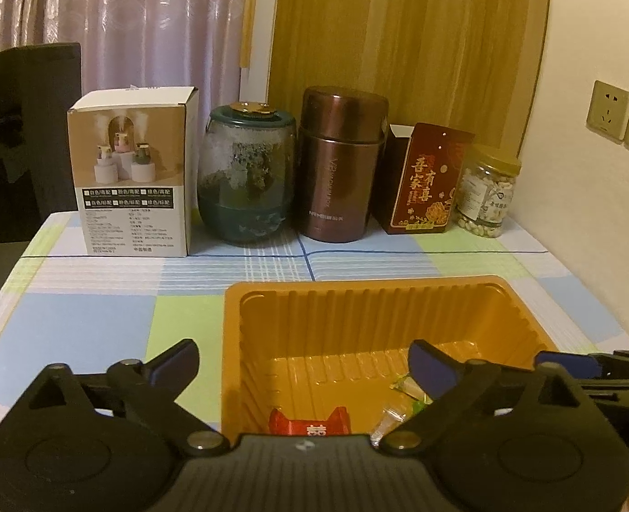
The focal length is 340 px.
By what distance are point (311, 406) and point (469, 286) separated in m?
0.182

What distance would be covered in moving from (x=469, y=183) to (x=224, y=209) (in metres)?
0.390

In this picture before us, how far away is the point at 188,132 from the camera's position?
31.8cm

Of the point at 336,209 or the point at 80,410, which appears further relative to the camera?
the point at 336,209

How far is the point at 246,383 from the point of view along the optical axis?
20.3 cm

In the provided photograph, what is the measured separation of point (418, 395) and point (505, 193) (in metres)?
0.388

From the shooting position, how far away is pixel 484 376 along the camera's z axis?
0.085m

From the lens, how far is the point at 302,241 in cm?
44.9

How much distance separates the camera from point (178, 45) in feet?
3.184

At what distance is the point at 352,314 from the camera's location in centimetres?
28.4

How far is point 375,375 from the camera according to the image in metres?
0.281

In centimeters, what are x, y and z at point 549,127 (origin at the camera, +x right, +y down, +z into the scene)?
(44.8, -24.4, 49.7)

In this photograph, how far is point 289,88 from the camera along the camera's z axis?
425mm

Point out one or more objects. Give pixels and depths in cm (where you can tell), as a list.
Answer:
- clear-wrapped sweet [388,420]
- white carton [131,177]: 31.3 cm
- orange plastic tray [358,286]: 28.0 cm
- teal glass jar [245,177]
- red candy [307,425]: 20.2 cm
- red gift box [430,177]: 45.0 cm

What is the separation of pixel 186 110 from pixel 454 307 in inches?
12.68

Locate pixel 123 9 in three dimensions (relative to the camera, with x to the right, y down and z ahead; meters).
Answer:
(-0.686, -0.905, 0.838)

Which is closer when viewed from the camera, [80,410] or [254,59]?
[80,410]
